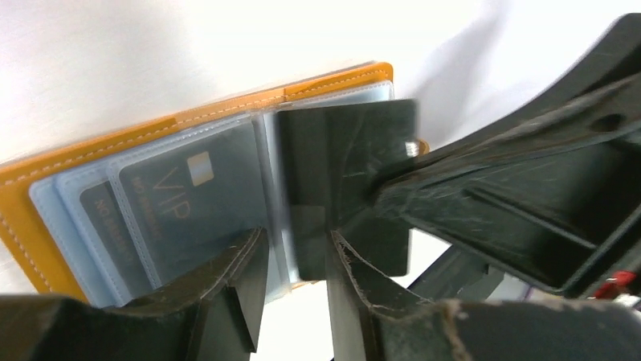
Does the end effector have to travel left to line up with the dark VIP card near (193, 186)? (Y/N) Y
